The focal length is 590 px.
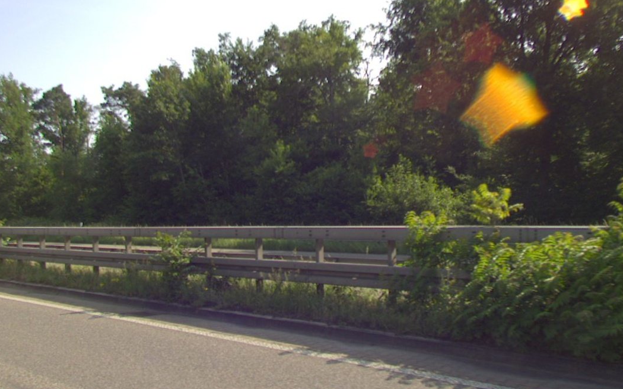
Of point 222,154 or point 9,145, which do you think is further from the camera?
point 9,145

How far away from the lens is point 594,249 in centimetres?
642

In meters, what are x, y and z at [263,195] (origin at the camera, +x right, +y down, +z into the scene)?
(-3.63, 0.07, 43.53)

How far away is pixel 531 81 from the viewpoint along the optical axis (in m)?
28.4

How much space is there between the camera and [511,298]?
20.8 ft

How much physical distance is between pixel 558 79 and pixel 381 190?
14506 mm

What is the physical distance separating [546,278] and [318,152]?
4229 cm

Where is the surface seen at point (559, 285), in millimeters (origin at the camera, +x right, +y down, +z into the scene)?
(2450, 878, 5918)

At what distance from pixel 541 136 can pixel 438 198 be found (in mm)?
7045

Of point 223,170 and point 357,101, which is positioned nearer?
point 357,101

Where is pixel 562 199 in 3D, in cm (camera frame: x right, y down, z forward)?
(1320, 26, 3171)

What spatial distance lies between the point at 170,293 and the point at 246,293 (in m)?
1.57

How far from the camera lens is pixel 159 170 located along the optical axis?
4864cm

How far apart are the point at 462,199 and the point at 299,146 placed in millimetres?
12642

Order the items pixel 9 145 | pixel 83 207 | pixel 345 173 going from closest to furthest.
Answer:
pixel 345 173 → pixel 83 207 → pixel 9 145

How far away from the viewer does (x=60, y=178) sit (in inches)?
2662

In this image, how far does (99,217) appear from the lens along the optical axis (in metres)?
65.7

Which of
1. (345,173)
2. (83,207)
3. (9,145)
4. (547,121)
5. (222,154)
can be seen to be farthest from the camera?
(9,145)

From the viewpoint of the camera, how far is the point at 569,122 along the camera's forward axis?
2858 cm

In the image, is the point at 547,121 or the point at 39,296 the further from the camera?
the point at 547,121

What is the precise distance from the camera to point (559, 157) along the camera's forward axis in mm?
32239

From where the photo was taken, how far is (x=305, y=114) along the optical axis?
57.3m

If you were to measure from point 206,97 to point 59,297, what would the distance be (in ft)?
135
